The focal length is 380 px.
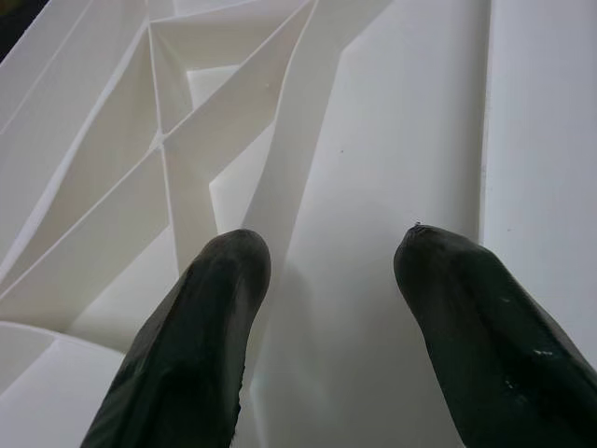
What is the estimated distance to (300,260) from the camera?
156 mm

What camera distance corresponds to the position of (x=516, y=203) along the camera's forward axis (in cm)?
13.7

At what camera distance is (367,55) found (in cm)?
18.7

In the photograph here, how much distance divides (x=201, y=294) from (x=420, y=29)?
174 mm

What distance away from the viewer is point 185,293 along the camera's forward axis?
0.224 feet

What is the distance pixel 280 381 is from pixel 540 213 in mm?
108

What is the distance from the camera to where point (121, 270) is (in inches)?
6.96

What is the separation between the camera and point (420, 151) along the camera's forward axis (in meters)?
0.158

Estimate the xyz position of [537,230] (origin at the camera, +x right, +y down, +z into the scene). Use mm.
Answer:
(81, 2, 131)

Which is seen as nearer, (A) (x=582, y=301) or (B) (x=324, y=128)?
(A) (x=582, y=301)

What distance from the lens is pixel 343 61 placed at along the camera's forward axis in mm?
197

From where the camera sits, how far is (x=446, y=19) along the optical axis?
0.180 m

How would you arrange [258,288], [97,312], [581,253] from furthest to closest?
[97,312] > [581,253] > [258,288]

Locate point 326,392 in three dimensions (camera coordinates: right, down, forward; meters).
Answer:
(0.007, 0.053, 0.120)

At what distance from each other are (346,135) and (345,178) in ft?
0.079

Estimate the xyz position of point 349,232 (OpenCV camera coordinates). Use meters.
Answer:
(0.019, 0.004, 0.154)

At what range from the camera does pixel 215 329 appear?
64 millimetres

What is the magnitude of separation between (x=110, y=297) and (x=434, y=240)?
15.0 cm

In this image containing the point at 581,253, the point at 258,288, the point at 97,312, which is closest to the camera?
the point at 258,288

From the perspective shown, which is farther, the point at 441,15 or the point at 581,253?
the point at 441,15

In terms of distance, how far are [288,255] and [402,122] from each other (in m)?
0.077

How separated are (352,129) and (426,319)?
11.5 centimetres

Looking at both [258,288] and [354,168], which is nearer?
[258,288]
